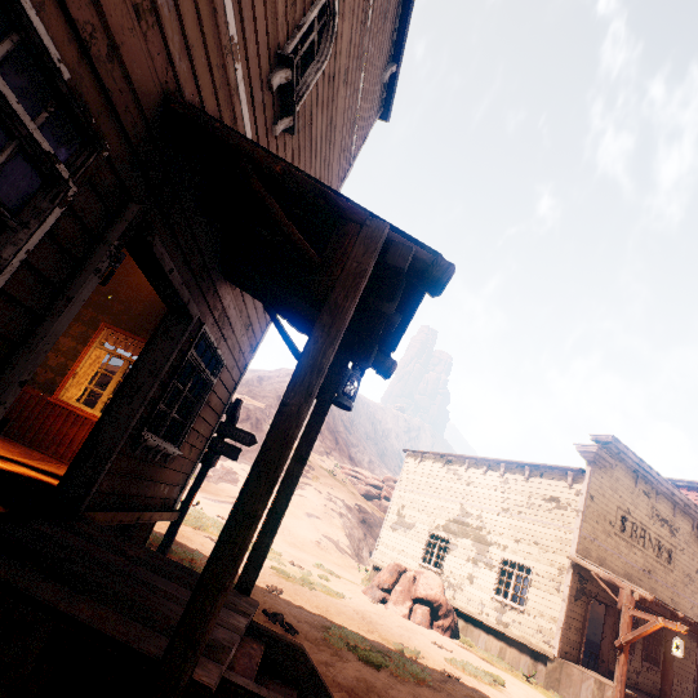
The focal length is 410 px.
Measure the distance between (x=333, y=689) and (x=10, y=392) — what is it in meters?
5.42

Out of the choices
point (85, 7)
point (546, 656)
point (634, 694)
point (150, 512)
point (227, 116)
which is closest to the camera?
point (85, 7)

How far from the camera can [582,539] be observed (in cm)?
1496

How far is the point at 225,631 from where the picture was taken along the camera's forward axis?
2564 mm

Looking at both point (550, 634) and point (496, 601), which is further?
point (496, 601)

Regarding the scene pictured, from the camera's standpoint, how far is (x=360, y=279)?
2.53 meters

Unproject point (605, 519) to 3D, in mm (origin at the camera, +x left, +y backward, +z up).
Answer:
(-9585, -15918, -6427)

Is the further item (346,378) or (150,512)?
(150,512)

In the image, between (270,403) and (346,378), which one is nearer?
(346,378)

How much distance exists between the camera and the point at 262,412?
162ft

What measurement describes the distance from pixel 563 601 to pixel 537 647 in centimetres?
170

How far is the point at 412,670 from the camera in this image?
7.76 meters

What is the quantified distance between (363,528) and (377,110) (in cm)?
3227

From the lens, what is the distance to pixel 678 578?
18.3 meters

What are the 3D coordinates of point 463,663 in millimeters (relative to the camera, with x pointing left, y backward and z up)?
(-2942, -10695, -8173)

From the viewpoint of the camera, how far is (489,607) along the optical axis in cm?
1578

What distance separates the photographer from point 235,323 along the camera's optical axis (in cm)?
610

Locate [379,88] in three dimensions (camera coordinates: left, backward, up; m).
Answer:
(-0.66, -9.37, 5.79)

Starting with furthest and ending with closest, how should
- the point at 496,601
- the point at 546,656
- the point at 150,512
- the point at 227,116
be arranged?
the point at 496,601, the point at 546,656, the point at 150,512, the point at 227,116

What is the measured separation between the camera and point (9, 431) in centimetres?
668

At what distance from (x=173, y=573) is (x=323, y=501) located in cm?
3261

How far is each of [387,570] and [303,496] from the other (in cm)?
1864

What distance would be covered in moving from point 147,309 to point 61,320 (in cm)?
559
